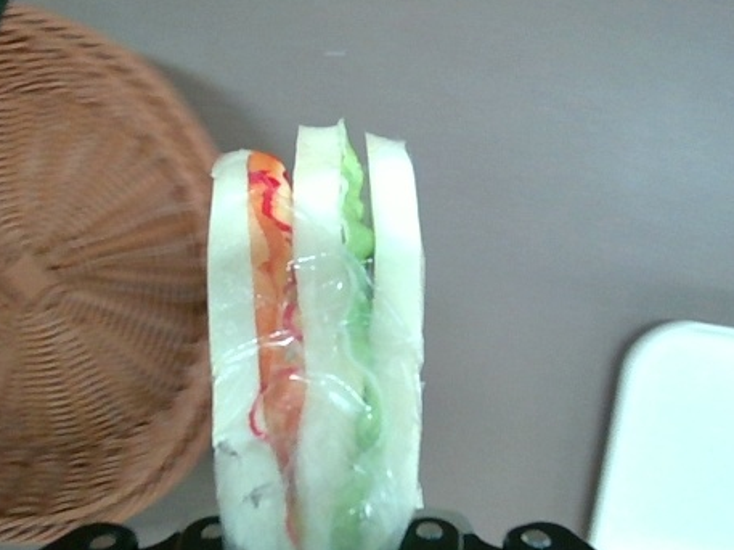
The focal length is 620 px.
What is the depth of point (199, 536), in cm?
11.5
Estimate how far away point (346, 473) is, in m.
0.123
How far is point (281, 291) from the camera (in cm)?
13.4
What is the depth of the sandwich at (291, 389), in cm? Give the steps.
Physical span ≈ 4.3 cm
Edges: (215, 391), (420, 387)
Span in pixels = √((420 - 215)² + (391 - 387)²) = 205 px
Depth = focal length · physical span / span in pixels = 620 · 4.3 / 205 = 13.0 cm
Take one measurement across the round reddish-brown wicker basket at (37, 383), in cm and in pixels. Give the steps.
Physical span ≈ 28.3 cm
Edges: (33, 541), (43, 12)
Span in pixels = √((43 - 33)² + (541 - 12)²) = 529 px
